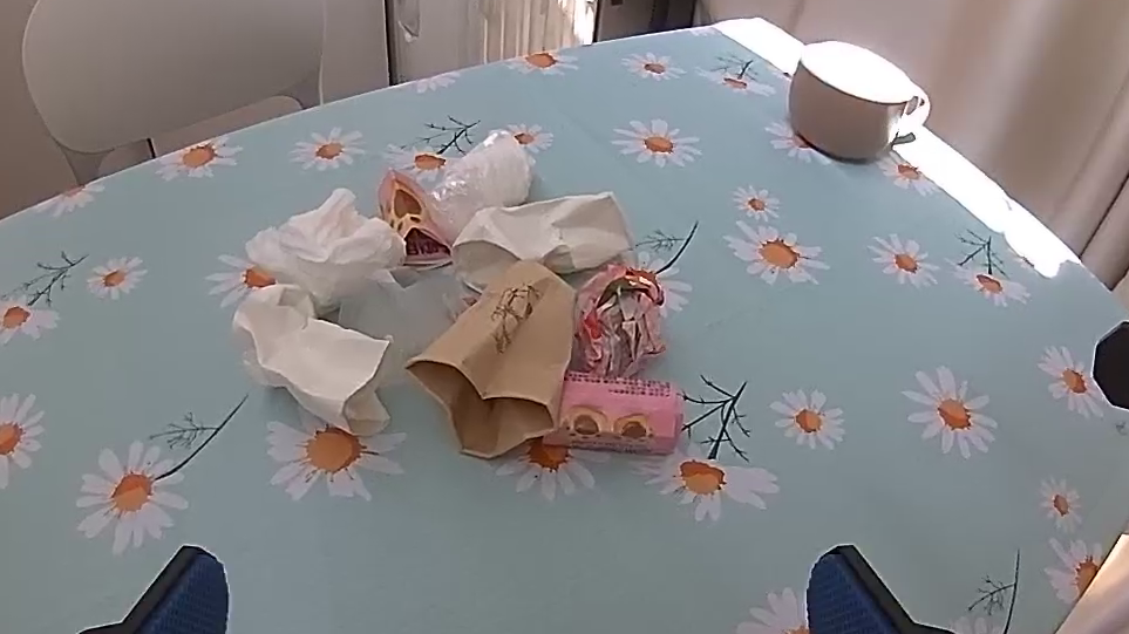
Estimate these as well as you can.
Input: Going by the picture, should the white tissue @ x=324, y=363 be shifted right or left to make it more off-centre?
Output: left
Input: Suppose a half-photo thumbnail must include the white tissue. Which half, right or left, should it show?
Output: left
